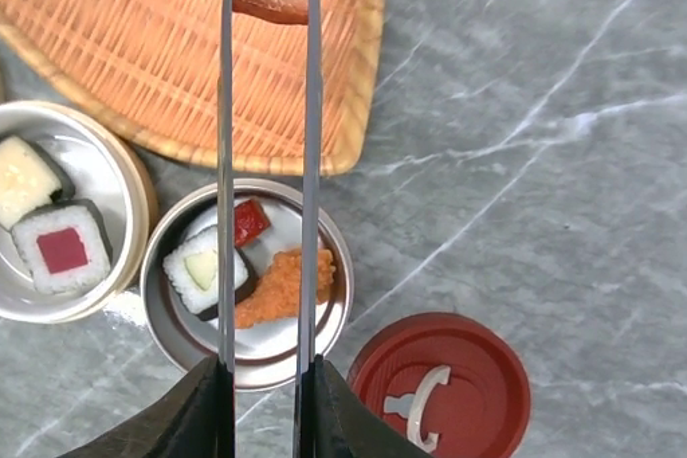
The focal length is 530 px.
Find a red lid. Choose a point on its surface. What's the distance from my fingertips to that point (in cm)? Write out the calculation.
Where the fingertips would meet: at (266, 370), depth ~ 14.9 cm
Red lid: at (438, 390), depth ~ 32.7 cm
Ahead = object depth - fingertip depth = 32.7 - 14.9 = 17.8 cm
Right of the fingertips ~ 10.0 cm
Down from the fingertips ~ 3.5 cm
Straight-line distance = sqrt(ahead**2 + right**2 + down**2) = sqrt(17.8**2 + 10.0**2 + 3.5**2) = 20.7 cm
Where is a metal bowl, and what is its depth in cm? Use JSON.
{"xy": [175, 341], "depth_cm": 30.1}
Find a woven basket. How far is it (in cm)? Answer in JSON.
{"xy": [168, 66], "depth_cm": 29.8}
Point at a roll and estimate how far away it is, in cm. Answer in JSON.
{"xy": [201, 271], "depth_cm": 29.0}
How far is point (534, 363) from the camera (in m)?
0.34
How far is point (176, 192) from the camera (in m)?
0.32
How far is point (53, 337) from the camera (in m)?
0.34
